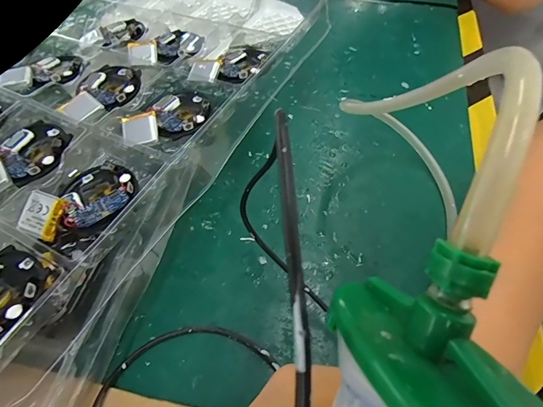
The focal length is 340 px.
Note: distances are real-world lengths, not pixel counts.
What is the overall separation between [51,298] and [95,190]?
60 millimetres

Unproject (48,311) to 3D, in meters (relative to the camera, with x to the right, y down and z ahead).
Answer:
(-0.101, 0.049, 0.156)

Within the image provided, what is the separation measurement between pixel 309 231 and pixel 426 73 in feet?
0.690

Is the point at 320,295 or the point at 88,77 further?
the point at 88,77

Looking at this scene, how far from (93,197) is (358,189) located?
0.561ft

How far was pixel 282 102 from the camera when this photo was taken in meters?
0.301

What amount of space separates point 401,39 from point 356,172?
19.3 centimetres

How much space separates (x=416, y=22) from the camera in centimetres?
37.1

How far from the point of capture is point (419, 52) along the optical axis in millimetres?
343

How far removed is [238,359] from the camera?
18.0cm

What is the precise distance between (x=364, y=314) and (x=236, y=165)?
0.202m

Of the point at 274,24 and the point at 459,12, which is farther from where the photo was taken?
the point at 459,12

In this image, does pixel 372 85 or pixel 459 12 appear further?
pixel 459 12

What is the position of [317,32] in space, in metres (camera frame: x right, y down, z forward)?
(0.041, -0.152, 0.305)

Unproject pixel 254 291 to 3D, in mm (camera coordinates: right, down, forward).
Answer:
(-10, 52, 205)

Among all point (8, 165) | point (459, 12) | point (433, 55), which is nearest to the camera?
point (8, 165)

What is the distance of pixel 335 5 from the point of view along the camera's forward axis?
1.301ft

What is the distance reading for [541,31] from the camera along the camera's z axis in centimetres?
51.0

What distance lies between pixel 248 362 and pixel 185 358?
0.112 ft

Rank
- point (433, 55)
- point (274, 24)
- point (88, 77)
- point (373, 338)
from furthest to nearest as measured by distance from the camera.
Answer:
point (433, 55) → point (274, 24) → point (88, 77) → point (373, 338)

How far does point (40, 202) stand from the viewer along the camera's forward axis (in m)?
0.174

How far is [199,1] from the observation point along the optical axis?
1.095ft

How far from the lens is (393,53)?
34.5 cm
